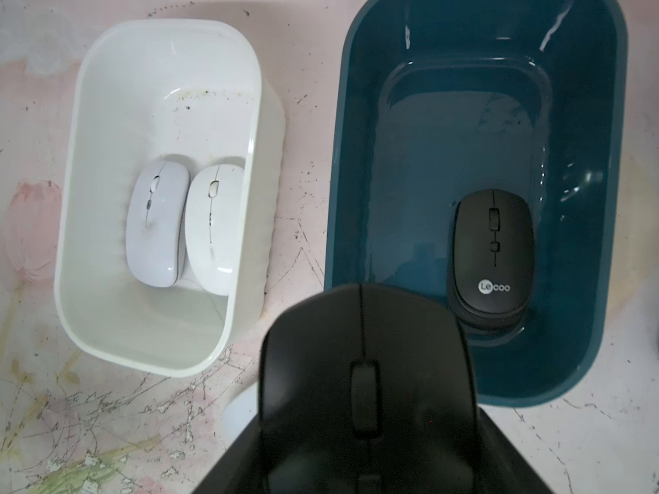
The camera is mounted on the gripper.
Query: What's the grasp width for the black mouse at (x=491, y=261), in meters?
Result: 0.056 meters.
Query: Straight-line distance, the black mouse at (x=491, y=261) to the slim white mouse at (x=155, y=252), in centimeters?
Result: 28.6 centimeters.
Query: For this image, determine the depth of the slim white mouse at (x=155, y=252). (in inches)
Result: 10.6 inches.
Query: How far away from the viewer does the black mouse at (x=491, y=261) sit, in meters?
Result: 0.206 meters.
